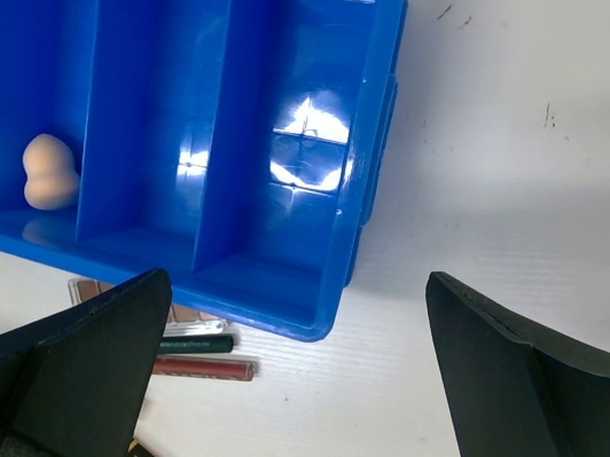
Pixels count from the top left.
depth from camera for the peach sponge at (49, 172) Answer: 315 mm
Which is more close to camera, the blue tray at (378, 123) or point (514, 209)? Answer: the blue tray at (378, 123)
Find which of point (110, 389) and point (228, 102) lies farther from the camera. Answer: point (228, 102)
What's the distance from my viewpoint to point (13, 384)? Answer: 75 mm
